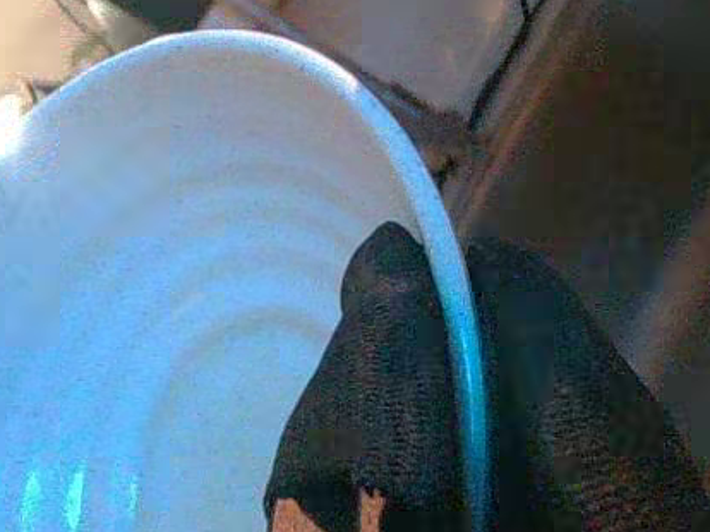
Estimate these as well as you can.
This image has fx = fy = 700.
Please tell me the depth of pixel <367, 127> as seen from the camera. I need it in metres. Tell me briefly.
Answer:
Pixel <367, 127> is at a depth of 0.094 m.
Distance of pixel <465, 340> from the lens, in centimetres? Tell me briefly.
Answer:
Pixel <465, 340> sits 7.3 cm from the camera.
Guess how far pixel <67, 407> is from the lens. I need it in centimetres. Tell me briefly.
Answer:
Pixel <67, 407> lies at roughly 17.6 cm from the camera.
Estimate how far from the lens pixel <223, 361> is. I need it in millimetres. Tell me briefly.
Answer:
The distance from the camera to pixel <223, 361> is 162 mm.
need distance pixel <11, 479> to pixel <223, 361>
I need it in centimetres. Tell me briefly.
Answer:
The real-world distance between pixel <11, 479> and pixel <223, 361> is approximately 5.9 cm.
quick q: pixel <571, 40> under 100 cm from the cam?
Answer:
Yes
